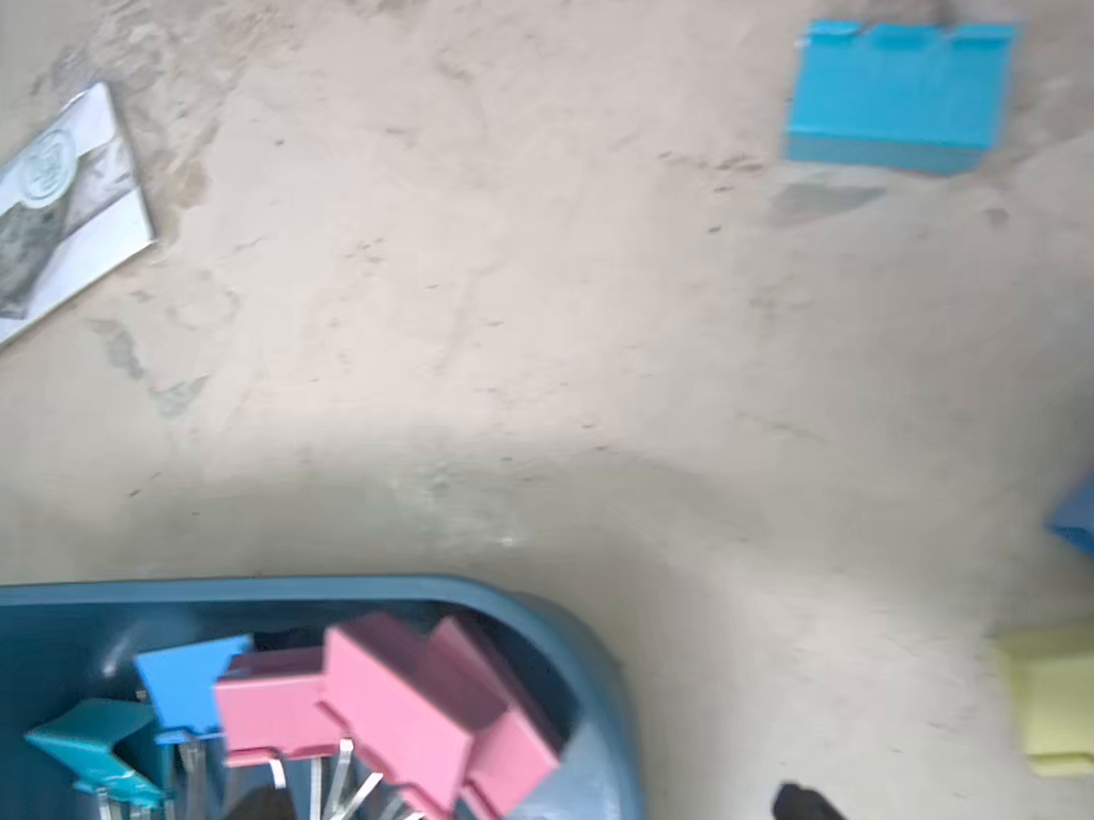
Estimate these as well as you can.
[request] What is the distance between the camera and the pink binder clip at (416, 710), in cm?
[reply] Estimated at 18.0cm.
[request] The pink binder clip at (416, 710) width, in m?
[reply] Best guess: 0.050m.
